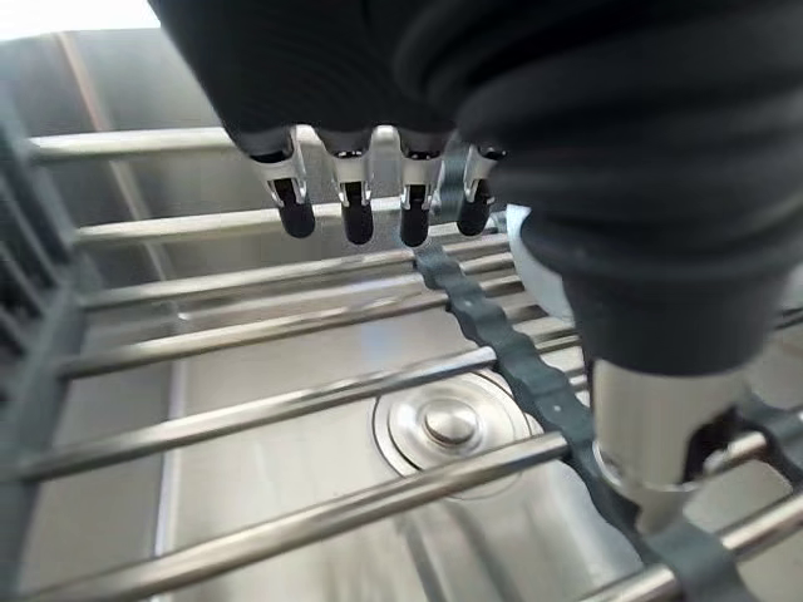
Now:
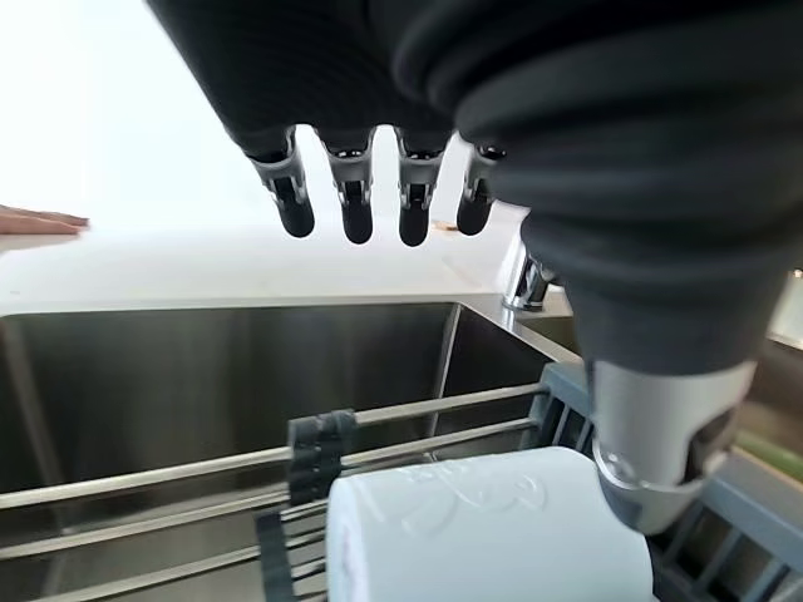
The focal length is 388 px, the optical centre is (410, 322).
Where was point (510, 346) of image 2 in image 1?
hidden
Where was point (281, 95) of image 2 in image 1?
on the gripper
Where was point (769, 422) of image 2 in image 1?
out of view
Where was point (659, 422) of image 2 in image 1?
on the gripper
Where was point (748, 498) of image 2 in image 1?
out of view
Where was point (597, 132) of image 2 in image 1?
on the gripper
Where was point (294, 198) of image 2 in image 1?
on the gripper
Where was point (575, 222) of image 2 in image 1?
on the gripper
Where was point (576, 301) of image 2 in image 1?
on the gripper
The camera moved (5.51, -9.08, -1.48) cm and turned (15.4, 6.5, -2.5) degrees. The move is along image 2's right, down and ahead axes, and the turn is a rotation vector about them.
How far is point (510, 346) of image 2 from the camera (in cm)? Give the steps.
In image 1: hidden, so can't triangulate
Depth by eye ~ 35.2 cm
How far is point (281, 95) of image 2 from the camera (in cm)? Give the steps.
In image 1: it moves with the camera, so can't triangulate
Depth by eye ~ 7.3 cm
